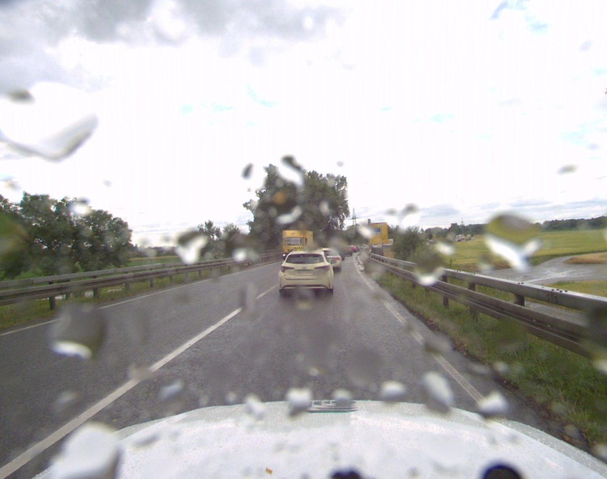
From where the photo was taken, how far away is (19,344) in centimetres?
697

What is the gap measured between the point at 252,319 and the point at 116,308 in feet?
14.8

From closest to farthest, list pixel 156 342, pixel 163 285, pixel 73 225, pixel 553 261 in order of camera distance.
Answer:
1. pixel 156 342
2. pixel 163 285
3. pixel 73 225
4. pixel 553 261

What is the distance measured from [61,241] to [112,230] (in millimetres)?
6155

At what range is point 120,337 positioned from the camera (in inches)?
289

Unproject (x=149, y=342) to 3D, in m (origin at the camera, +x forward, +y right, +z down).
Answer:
(6.83, -2.50, 1.68)

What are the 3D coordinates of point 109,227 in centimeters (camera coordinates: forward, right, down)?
(4728, -2172, -134)

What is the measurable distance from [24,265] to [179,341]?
137ft

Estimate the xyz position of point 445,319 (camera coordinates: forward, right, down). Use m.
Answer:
(7.85, 2.74, 1.53)

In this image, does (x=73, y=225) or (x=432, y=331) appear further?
(x=73, y=225)

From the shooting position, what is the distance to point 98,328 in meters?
8.22

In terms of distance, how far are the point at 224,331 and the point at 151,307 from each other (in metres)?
4.24

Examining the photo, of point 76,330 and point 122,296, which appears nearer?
point 76,330

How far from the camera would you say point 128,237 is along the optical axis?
150 feet

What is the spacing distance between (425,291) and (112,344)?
777 cm

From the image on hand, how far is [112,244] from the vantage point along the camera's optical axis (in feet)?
146

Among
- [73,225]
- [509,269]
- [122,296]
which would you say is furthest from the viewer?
[509,269]

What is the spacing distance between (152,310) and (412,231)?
20.4 m

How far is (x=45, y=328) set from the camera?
841cm

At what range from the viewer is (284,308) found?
1039 cm

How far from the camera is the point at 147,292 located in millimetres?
15083

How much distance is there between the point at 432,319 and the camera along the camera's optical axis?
26.3 ft

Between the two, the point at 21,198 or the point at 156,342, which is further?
the point at 21,198
